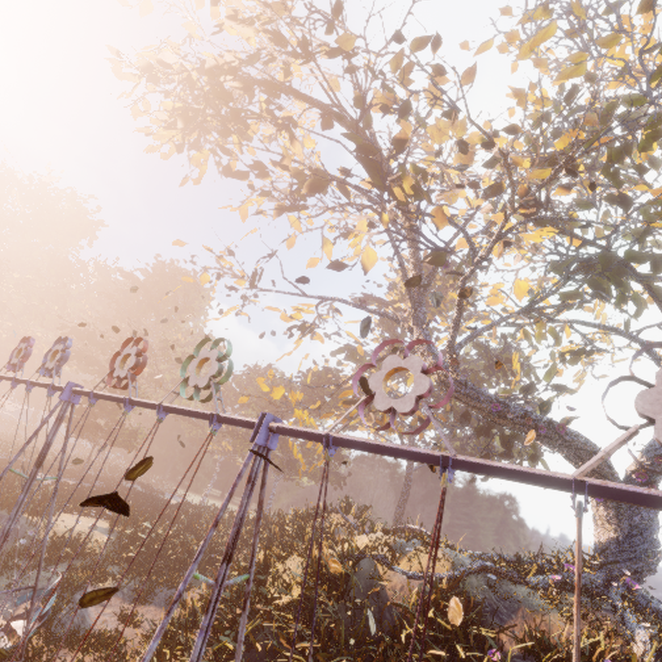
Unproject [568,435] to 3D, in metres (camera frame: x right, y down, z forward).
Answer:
(8.50, 3.82, 15.34)

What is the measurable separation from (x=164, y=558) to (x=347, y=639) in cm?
1224

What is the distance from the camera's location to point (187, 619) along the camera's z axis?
11.2 meters

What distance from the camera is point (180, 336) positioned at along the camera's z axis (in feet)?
241

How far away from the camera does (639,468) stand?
1575 centimetres

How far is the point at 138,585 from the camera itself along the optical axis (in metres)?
15.3

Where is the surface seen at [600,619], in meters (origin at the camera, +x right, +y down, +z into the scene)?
(7.83, 8.44, 12.11)

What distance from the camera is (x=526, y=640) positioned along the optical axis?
35.8ft

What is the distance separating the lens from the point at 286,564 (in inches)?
519

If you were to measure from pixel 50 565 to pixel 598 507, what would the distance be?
20539 millimetres

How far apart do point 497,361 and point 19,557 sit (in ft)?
61.0

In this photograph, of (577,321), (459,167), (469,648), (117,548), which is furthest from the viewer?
(577,321)

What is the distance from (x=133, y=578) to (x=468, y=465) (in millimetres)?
16858

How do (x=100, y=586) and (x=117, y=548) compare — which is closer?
(x=100, y=586)

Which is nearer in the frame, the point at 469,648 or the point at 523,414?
the point at 469,648

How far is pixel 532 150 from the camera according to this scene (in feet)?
60.1

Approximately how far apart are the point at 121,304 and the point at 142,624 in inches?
1818

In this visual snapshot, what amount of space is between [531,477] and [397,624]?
8518mm

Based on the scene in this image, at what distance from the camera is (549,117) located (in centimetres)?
1692

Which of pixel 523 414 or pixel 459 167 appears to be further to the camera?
pixel 523 414

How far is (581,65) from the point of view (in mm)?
11486

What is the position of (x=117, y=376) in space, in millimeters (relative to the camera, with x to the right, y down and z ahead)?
(-4272, 928, 8152)

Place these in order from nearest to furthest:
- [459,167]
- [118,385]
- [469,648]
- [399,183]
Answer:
[459,167] < [118,385] < [469,648] < [399,183]
